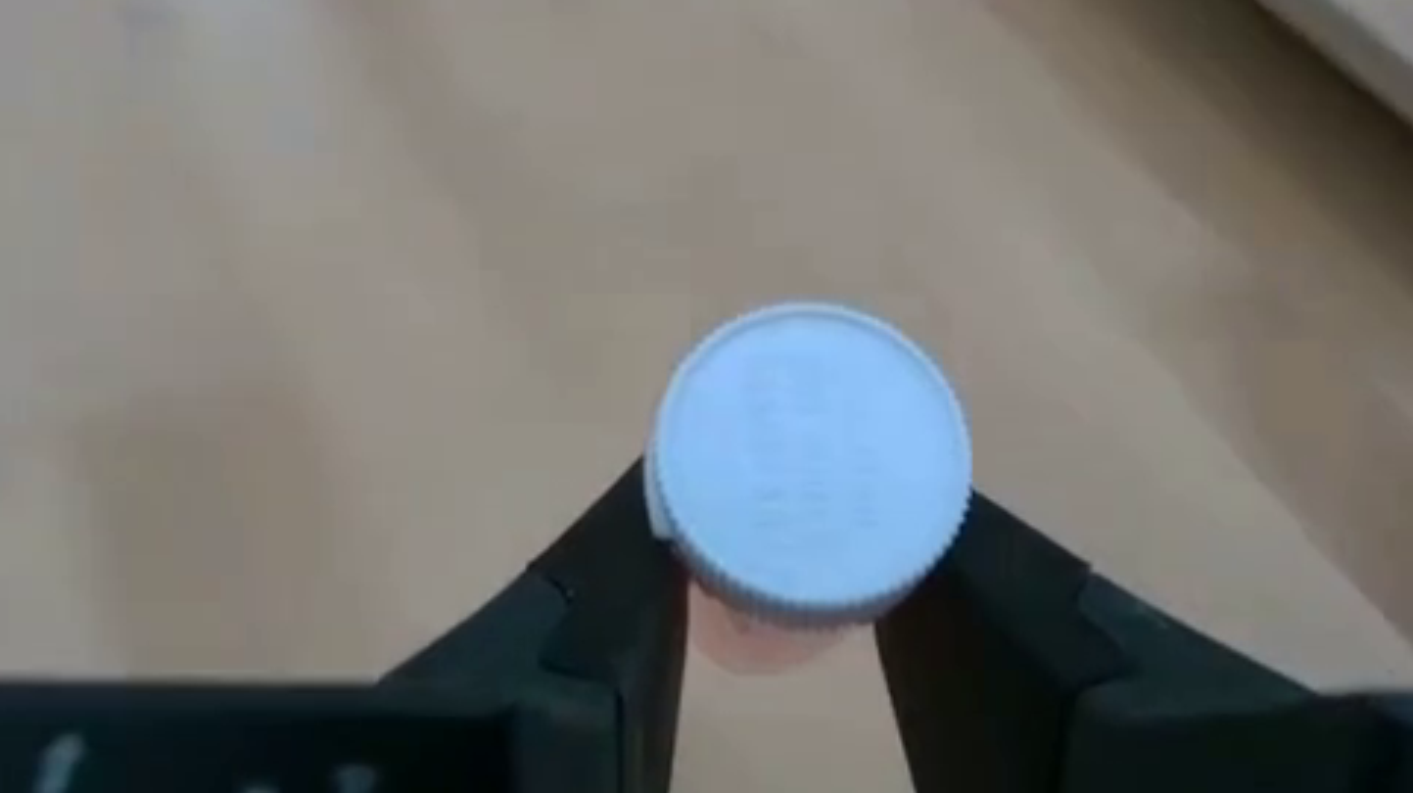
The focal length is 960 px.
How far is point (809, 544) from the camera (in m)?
0.07
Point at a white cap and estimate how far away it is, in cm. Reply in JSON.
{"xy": [812, 442], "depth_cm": 7.5}
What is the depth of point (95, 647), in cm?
17.3
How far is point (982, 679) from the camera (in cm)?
7.5
